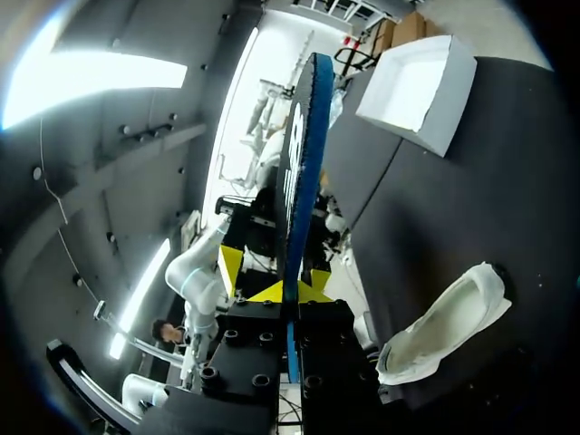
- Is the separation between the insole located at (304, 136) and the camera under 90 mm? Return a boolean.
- true
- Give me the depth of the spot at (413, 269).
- 332 mm
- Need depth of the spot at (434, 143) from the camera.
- 293 mm
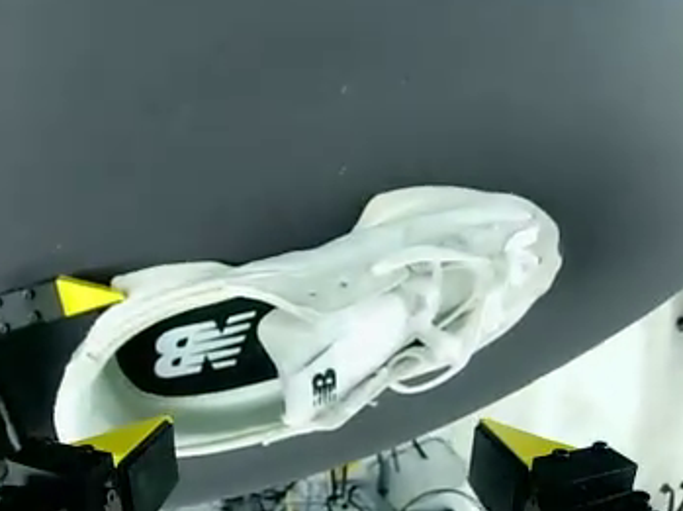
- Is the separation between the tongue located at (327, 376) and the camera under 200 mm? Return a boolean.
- true
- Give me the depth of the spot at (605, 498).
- 60 mm
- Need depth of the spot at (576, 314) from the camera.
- 316 mm
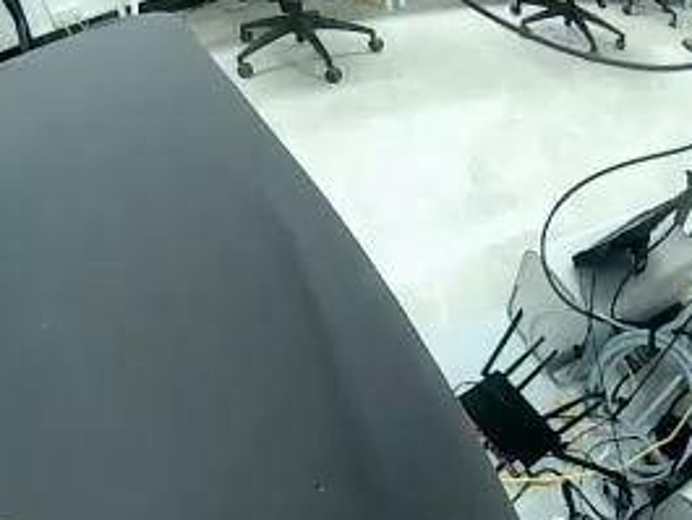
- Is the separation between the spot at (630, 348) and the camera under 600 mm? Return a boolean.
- false
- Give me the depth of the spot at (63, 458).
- 298 mm
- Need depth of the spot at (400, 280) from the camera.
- 1460 mm
